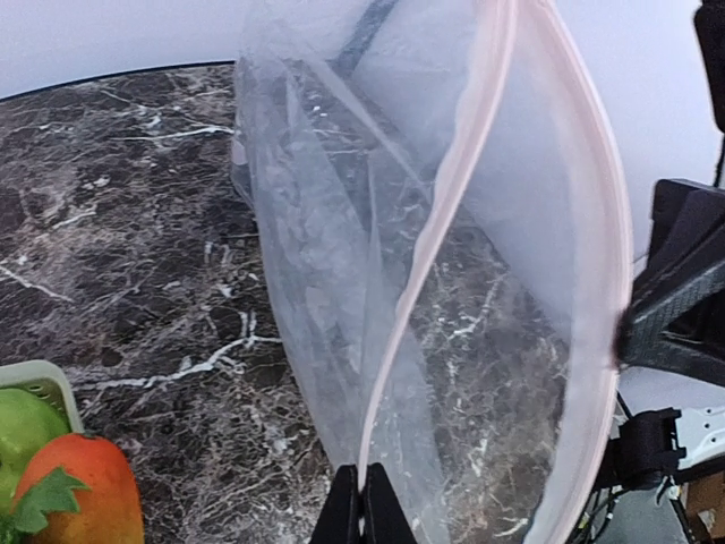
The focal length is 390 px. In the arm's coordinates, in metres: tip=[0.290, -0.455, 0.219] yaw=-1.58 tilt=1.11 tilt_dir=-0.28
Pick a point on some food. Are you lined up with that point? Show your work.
Food: at (31, 422)
Where the gripper would land if lowered straight down: (225, 495)
Error right in the picture ≈ -0.117 m
Error up in the picture ≈ 0.009 m
Picture right, in the arm's axes = (cos(yaw), sin(yaw)) = (cos(-1.58), sin(-1.58)) = (-0.009, -1.000)
Picture up, in the arm's axes = (-sin(yaw), cos(yaw)) = (1.000, -0.009)
Move = error right × picture right + error up × picture up = -0.117 × (-0.009, -1.000) + 0.009 × (1.000, -0.009) = (0.010, 0.117) m
New position = tip + move = (0.290, -0.455) + (0.010, 0.117) = (0.300, -0.338) m
Distance to move = √(0.010² + 0.117²) = 0.117 m
Lined up (within 0.02 m)? 0.117 ≥ 0.02, so no
